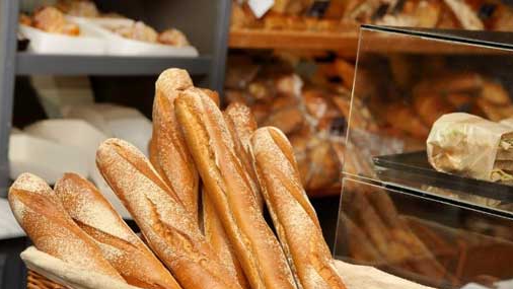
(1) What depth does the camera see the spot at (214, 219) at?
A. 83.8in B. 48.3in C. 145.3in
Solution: A. 83.8in
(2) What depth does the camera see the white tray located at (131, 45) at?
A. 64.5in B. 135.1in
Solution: B. 135.1in
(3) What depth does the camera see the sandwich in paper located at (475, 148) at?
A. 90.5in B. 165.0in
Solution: A. 90.5in
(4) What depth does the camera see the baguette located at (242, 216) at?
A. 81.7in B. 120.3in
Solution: A. 81.7in
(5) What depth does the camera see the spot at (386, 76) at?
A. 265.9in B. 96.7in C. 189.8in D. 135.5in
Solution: B. 96.7in
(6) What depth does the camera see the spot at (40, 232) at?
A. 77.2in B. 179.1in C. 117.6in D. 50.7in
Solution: A. 77.2in
